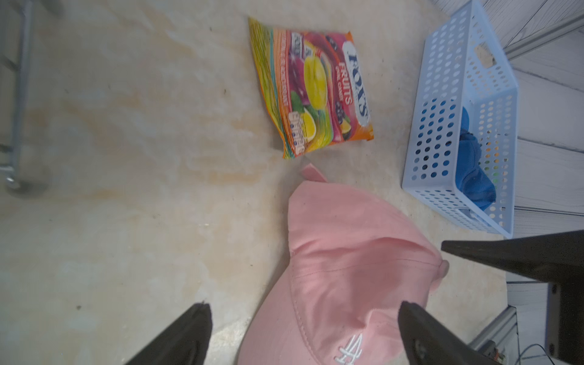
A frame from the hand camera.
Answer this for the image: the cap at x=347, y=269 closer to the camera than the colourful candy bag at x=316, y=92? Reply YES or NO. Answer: YES
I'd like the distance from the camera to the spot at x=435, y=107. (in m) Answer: 0.340 m
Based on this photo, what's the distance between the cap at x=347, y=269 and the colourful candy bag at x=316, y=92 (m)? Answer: 0.173 m
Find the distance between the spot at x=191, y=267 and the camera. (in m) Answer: 0.176 m
